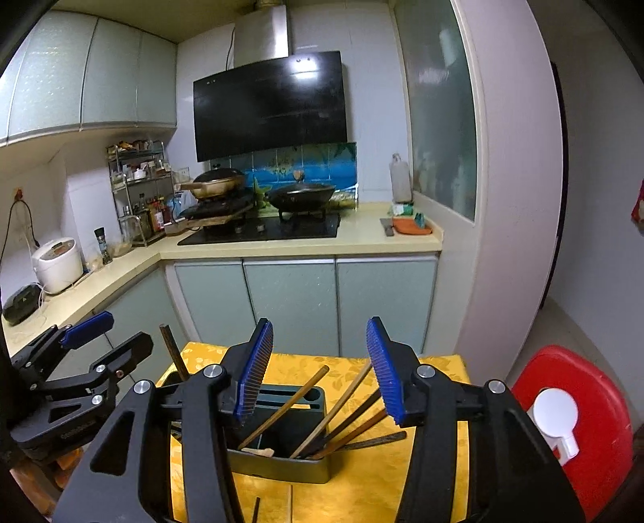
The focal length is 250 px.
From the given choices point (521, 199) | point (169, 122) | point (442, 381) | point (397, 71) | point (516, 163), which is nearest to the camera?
point (442, 381)

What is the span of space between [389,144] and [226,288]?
43.35 inches

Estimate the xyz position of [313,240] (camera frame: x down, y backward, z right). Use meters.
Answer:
(-0.088, -0.926, -0.024)

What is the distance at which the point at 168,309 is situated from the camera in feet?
3.416

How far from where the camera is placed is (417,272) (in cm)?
87.9

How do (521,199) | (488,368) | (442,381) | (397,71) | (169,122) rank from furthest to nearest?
(169,122) > (397,71) > (488,368) > (521,199) > (442,381)

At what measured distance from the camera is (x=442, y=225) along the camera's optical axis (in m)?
0.813

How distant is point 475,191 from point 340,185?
87.6 cm

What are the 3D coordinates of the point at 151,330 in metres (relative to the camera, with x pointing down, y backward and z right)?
(0.297, -0.906, -0.757)

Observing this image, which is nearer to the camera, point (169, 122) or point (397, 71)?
point (397, 71)

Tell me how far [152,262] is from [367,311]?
0.957 meters

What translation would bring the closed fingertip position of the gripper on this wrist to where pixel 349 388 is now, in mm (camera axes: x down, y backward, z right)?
(83, -86, 28)

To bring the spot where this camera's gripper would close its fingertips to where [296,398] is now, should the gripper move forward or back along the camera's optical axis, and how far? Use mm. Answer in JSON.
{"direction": "forward", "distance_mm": 83}

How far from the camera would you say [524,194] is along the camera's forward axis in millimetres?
463

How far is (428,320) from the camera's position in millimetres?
959

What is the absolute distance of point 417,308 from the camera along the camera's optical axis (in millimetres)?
944

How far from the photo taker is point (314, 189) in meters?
0.984

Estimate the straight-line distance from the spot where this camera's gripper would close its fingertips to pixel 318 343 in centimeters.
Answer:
98.4

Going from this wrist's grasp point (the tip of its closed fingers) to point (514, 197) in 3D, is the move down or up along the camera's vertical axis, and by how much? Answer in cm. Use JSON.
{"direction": "up", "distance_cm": 20.7}

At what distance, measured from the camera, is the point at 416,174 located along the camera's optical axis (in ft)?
3.774

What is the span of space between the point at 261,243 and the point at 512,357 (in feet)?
3.536

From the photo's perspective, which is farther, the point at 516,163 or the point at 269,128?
the point at 269,128

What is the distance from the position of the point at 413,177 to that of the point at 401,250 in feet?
1.943

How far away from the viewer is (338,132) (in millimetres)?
1098

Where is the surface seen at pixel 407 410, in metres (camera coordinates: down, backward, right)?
(0.044, -0.062, 0.026)

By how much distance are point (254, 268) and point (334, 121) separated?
0.798 meters

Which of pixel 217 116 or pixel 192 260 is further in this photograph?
pixel 217 116
